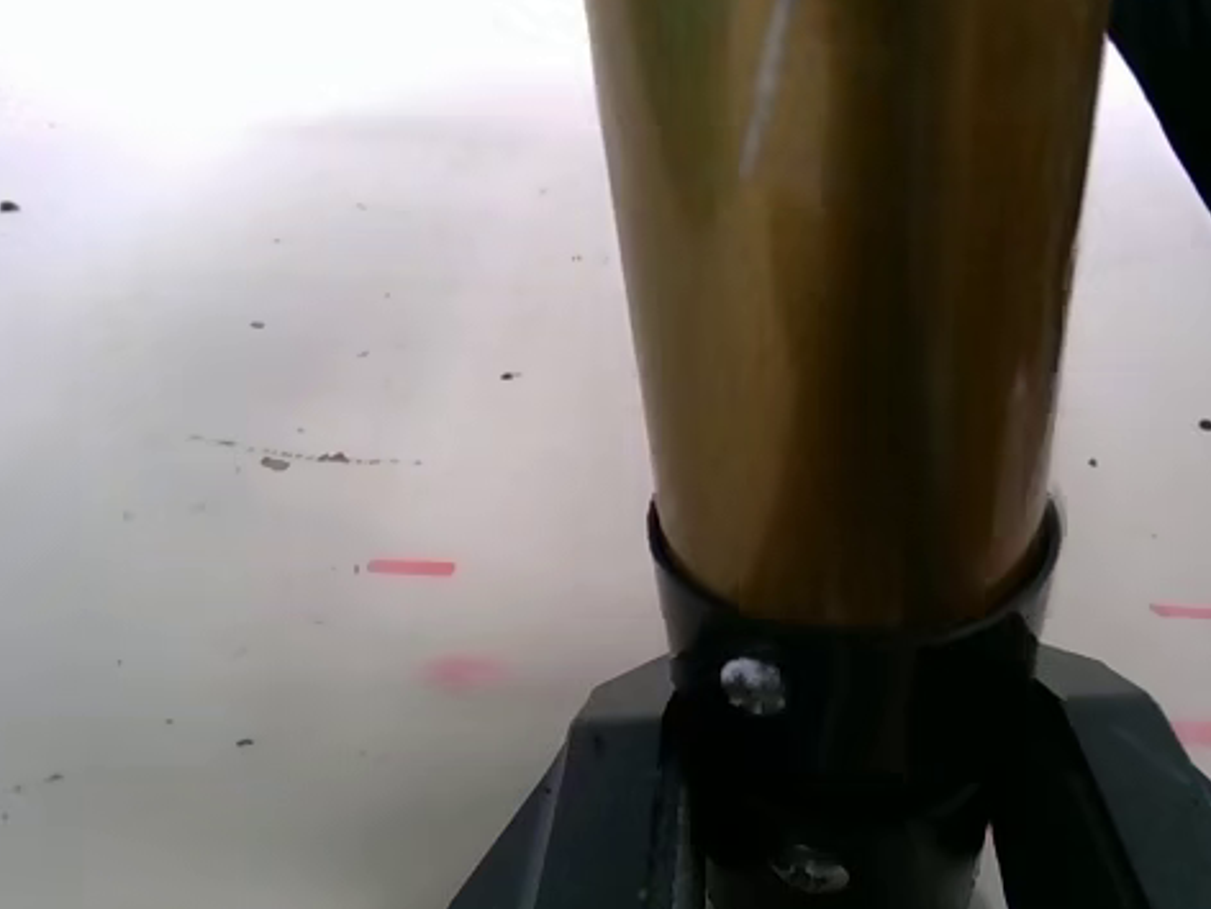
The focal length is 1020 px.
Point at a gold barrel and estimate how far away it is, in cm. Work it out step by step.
Pixel: (873, 422)
Opposite edges: (629, 294), (1066, 294)
Apparent size = 1066 - 629 = 437 px
Real size ≈ 2.6 cm
Depth = focal length * real size / apparent size = 1020 * 2.6 / 437 = 6.1 cm
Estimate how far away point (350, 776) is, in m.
0.106
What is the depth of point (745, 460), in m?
0.061
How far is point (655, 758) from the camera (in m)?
0.074
